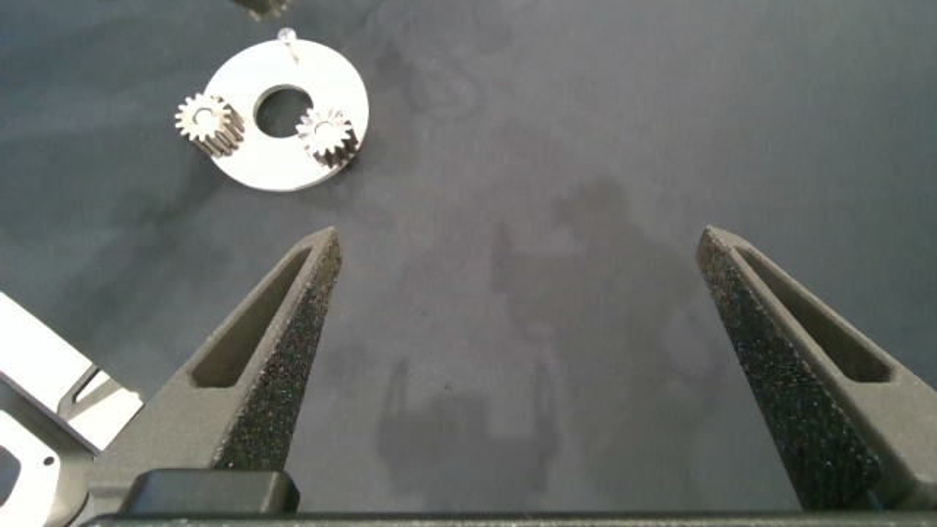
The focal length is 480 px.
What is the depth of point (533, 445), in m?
0.347
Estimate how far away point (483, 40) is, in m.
0.423
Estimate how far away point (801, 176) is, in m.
0.402
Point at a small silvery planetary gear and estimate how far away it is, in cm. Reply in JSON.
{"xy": [210, 123], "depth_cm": 36.2}
